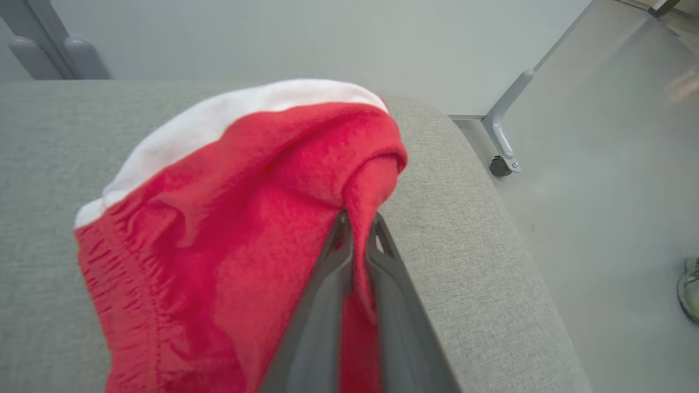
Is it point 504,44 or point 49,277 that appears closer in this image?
point 49,277

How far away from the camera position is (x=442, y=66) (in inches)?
23.60

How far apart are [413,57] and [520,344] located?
548 millimetres

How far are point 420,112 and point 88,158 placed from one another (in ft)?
0.983

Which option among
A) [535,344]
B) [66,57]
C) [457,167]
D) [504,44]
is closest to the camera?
[535,344]

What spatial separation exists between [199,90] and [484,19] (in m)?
0.551

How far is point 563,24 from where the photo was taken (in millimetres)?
558

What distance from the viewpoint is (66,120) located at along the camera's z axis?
0.195 m

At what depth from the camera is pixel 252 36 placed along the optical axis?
46.8 centimetres

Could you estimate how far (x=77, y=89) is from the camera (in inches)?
8.46

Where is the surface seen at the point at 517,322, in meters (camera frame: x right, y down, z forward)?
(0.124, 0.095, 0.195)

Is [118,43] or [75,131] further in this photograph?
[118,43]

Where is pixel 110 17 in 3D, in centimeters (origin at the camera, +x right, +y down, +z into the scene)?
(-37.0, -27.5, 39.7)

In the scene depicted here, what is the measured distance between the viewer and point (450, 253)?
21.2 centimetres

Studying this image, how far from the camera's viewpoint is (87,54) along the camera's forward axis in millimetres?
429

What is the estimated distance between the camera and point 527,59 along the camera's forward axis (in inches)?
24.60

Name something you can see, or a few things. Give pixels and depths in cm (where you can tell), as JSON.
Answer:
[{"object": "garment", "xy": [235, 207]}, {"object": "wheeled frame leg", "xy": [502, 142], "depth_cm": 75.5}]

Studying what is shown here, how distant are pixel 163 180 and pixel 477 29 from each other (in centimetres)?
62.6
